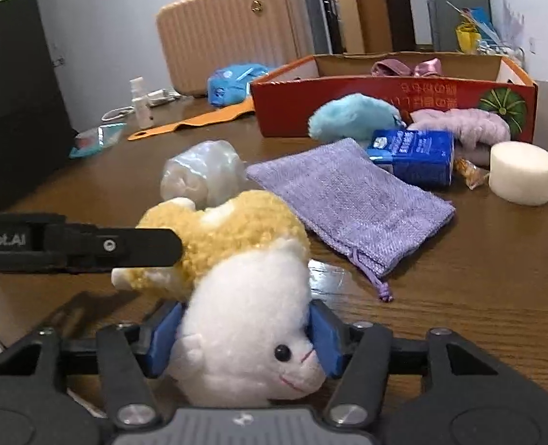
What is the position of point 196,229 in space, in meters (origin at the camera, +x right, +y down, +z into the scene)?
(-0.035, 0.003, 0.160)

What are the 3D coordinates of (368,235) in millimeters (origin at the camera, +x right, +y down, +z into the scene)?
(58, 8, 216)

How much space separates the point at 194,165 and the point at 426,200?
165 millimetres

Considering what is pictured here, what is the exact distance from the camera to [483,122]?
10.79 inches

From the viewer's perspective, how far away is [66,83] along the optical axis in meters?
3.63

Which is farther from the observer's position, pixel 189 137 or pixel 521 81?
pixel 189 137

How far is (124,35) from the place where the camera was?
302.7 centimetres

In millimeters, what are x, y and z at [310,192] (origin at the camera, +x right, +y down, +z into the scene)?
(25, -20, 242)

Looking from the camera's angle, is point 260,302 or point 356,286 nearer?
point 260,302

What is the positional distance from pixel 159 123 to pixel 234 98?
6.07 inches

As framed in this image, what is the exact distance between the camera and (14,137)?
17.73 inches

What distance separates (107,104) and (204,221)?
410.2 cm

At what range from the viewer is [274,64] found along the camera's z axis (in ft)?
2.19

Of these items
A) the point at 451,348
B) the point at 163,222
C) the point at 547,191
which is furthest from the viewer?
the point at 547,191

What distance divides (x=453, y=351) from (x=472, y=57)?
53.5cm

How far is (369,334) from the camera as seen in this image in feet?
0.30

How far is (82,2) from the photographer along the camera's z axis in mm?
2934

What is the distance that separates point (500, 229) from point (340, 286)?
0.12 meters

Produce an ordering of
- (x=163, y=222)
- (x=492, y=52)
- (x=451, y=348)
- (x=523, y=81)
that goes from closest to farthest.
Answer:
(x=451, y=348) < (x=163, y=222) < (x=523, y=81) < (x=492, y=52)

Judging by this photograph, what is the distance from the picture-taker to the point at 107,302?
0.22 meters

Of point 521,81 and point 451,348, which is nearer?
point 451,348

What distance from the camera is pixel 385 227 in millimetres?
219

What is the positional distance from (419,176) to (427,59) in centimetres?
33.2
